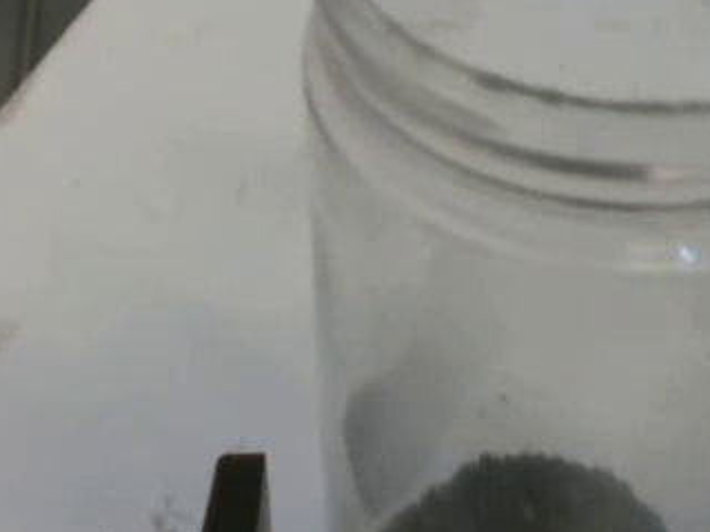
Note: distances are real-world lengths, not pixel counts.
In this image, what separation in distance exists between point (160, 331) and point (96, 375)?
0.02 meters

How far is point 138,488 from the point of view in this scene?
30.1 cm

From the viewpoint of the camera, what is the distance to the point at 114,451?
0.31 m

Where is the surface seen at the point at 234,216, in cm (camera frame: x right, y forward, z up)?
(-3.2, 35.6, 1.3)

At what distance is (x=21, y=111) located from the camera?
38.7cm

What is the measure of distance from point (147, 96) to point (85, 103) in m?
0.02

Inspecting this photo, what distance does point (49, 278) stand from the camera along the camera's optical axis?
34.4cm

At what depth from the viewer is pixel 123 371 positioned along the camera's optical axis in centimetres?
32.3

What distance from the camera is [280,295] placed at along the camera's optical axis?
33.7 centimetres

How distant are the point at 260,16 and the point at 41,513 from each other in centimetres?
17.9

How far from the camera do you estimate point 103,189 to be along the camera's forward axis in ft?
1.20

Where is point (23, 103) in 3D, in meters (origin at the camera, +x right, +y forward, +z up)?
(-0.097, 0.389, 0.048)

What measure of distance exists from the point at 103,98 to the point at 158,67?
0.02 meters

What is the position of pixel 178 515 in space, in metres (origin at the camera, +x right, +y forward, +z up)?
(-0.039, 0.297, -0.055)

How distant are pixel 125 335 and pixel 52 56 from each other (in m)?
0.12

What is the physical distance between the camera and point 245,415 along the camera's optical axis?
0.31 m

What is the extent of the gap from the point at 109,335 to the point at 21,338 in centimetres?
2.2

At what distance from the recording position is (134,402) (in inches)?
12.49
